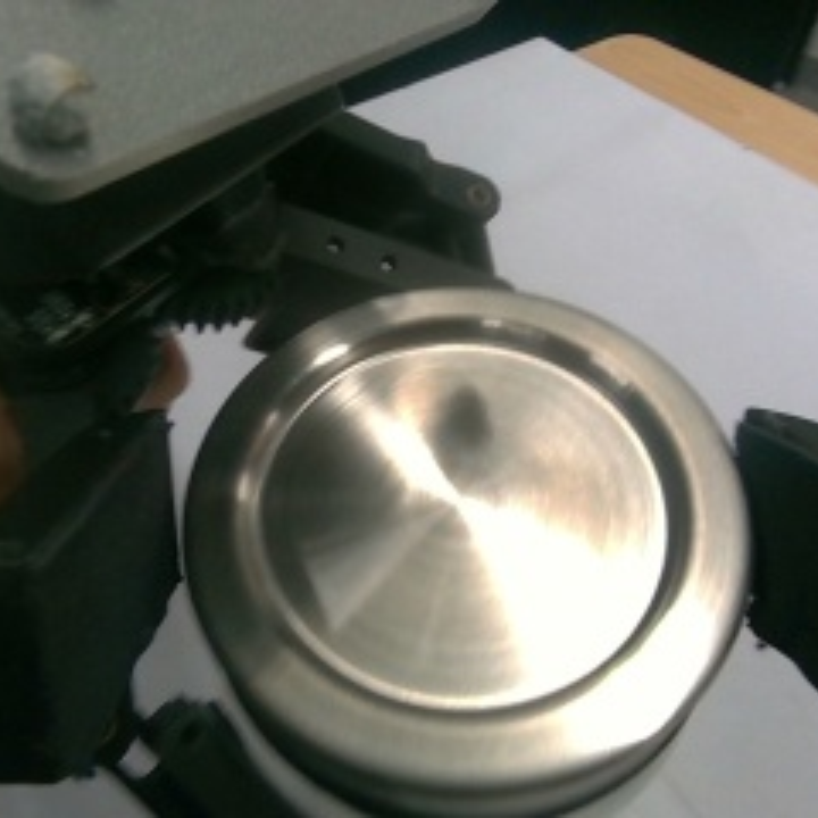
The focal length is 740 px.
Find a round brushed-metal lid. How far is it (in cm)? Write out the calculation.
Position in the image: (468, 519)
Endpoints: (185, 552), (744, 552)
Apparent span = 744 − 185 = 559 px
True span ≈ 5.9 cm
Distance from the camera = focal length × true span ÷ apparent span = 740 × 5.9 ÷ 559 = 7.8 cm
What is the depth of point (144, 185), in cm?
8.0
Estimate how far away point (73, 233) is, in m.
0.081
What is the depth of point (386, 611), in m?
0.075
